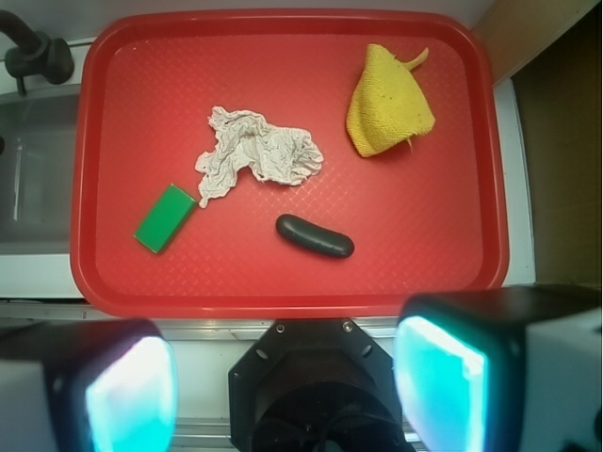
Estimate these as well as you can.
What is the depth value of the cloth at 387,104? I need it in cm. 26.4 centimeters
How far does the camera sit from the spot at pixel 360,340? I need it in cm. 26.7 centimeters
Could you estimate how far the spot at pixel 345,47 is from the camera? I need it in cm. 31.1 centimeters
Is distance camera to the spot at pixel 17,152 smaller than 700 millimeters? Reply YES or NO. YES
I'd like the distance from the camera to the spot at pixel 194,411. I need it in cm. 28.2 centimeters
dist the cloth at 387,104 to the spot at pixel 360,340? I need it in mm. 206 millimeters
